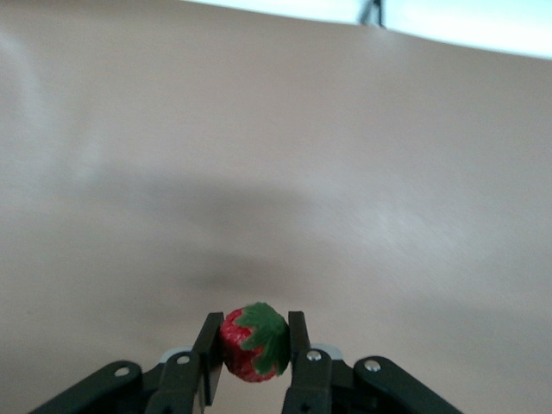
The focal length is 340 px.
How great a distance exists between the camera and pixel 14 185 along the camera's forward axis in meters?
0.329

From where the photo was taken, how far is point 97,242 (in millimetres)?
321

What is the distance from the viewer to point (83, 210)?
32.3cm

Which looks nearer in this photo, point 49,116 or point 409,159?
point 409,159

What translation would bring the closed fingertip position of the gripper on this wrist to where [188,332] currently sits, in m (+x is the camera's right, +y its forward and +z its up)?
(-0.073, 0.148, -0.057)

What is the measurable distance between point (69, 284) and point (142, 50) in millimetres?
239

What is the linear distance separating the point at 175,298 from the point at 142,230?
0.072m

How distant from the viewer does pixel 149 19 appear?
1.057 ft

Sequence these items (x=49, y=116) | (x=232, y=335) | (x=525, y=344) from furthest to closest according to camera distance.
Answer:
(x=49, y=116)
(x=525, y=344)
(x=232, y=335)

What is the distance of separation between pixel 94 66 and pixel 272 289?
0.276 m

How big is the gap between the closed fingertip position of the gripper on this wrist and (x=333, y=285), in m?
0.150

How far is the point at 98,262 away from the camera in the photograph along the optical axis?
0.321 m

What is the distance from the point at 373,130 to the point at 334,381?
240mm

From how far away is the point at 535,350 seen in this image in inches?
11.17

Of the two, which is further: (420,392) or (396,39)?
(396,39)

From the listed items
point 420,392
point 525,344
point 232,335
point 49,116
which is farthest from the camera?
point 49,116

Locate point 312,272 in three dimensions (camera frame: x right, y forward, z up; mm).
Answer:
(31, 302, -58)

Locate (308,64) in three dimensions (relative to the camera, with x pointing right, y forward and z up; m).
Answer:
(0.028, 0.307, 0.133)

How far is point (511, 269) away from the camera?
28.7 cm

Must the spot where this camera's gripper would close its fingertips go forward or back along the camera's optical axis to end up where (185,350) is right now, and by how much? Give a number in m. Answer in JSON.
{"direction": "back", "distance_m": 0.040}

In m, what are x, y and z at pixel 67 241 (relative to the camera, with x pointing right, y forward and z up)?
(-0.206, 0.324, -0.033)

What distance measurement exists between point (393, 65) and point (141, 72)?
0.781 feet

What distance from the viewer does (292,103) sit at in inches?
12.13

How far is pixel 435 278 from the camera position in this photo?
292mm

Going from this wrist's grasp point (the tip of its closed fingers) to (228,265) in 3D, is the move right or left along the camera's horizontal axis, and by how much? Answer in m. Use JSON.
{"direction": "left", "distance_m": 0.035}

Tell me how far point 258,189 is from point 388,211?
0.391 feet

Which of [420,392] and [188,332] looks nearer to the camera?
[420,392]
